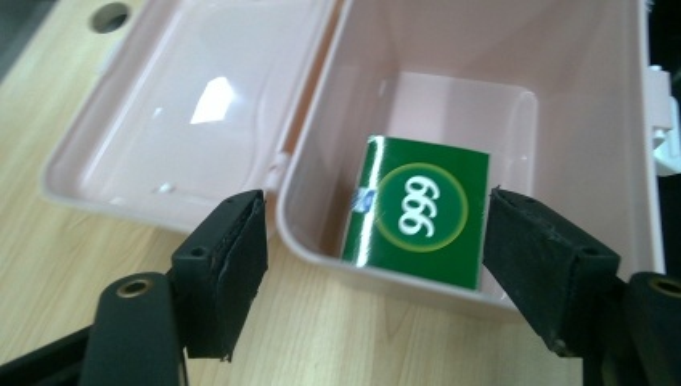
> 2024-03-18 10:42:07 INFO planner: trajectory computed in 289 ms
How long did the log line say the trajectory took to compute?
The log line says the trajectory was computed in 289 ms.
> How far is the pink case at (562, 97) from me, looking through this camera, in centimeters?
26.8
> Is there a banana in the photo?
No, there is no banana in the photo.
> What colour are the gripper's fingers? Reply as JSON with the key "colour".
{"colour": "black"}
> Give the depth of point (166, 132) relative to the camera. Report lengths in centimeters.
22.8
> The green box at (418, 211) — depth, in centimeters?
20.3
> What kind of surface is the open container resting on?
It is resting on a light surface with a wood grain pattern.
